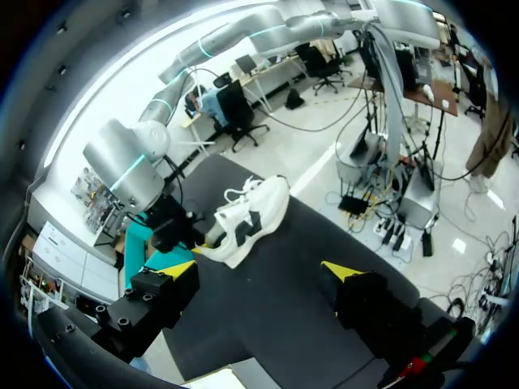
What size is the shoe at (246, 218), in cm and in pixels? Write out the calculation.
Actual size ≈ 25.1 cm
Edge pixels: (225, 264), (266, 179)
Apparent size = sqrt((266 - 225)^2 + (264 - 179)^2) = 94 px
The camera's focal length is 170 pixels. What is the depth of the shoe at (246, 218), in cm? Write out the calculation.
Depth = focal length * actual size / apparent size = 170 * 25.1 / 94 = 45.4 cm
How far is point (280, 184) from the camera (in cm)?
43.5
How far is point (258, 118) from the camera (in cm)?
298.6
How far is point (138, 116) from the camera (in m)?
2.15
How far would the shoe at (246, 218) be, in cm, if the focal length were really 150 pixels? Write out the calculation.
Depth = focal length * actual size / apparent size = 150 * 25.1 / 94 = 40.1 cm
